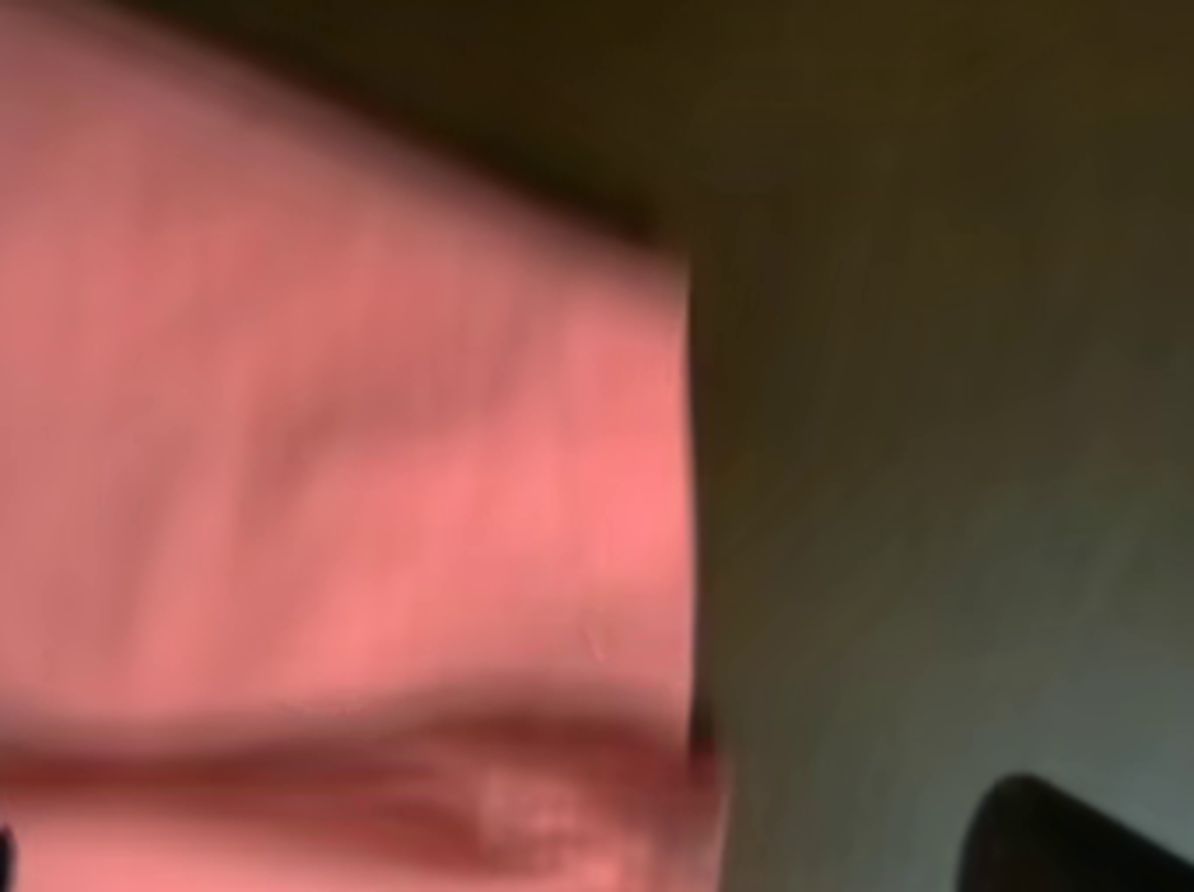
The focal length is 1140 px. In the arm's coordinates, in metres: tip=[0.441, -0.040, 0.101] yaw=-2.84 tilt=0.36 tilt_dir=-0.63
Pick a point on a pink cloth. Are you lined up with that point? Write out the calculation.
Pink cloth: at (12, 418)
Where the gripper would land: (619, 524)
Gap right in the picture ≈ -0.122 m
Gap up in the picture ≈ 0.015 m
Picture right, in the arm's axes = (cos(yaw), sin(yaw)) = (cos(-2.84), sin(-2.84)) = (-0.955, -0.297)
Picture up, in the arm's axes = (-sin(yaw), cos(yaw)) = (0.297, -0.955)
Move = gap right × picture right + gap up × picture up = -0.122 × (-0.955, -0.297) + 0.015 × (0.297, -0.955) = (0.121, 0.022) m
Goal = tip + move = (0.441, -0.040) + (0.121, 0.022) = (0.562, -0.018) m
Length of the move = √(0.121² + 0.022²) = 0.123 m
Lined up (within 0.02 m)? 0.123 ≥ 0.02, so no
